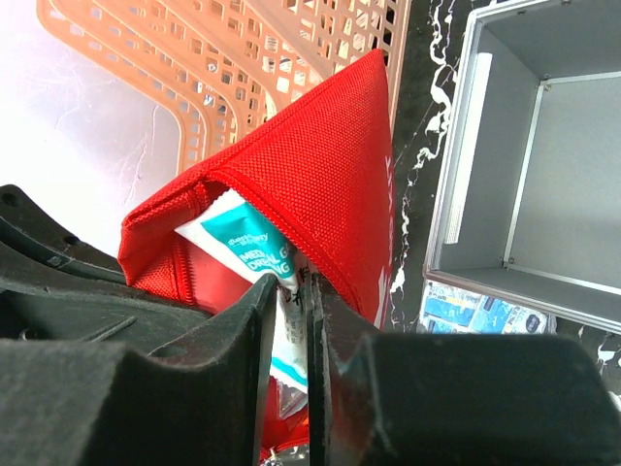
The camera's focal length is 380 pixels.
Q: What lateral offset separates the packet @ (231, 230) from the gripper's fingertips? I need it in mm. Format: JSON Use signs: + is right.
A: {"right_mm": -20}
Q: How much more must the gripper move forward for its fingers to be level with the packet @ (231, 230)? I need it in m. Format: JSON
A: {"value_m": 0.007}
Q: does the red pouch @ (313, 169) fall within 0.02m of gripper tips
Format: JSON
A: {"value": false}
